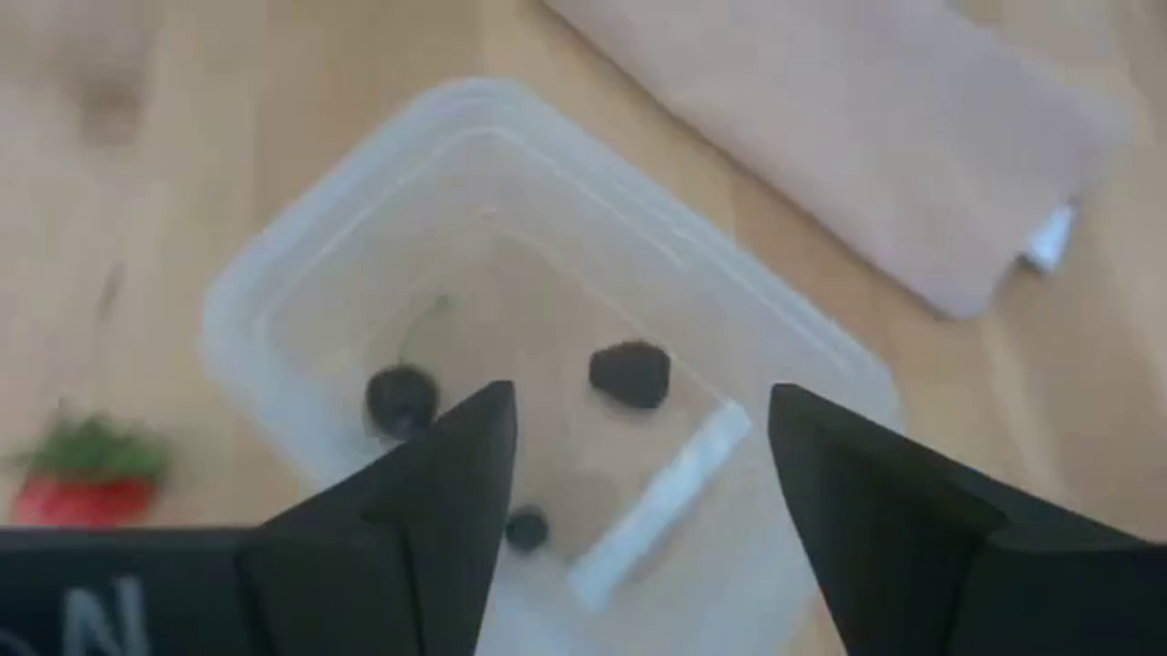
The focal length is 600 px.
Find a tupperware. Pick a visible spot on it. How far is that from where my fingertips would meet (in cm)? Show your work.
Where the fingertips would meet: at (645, 432), depth ~ 10.9 cm
Tupperware: at (547, 328), depth ~ 21.6 cm
Ahead = object depth - fingertip depth = 21.6 - 10.9 = 10.7 cm
Right of the fingertips ~ -2.5 cm
Down from the fingertips ~ -1.9 cm
Distance = sqrt(ahead**2 + right**2 + down**2) = sqrt(10.7**2 + (-2.5)**2 + (-1.9)**2) = 11.2 cm
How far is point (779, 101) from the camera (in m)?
0.243
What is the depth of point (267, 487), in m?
0.198
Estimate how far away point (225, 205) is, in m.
0.230
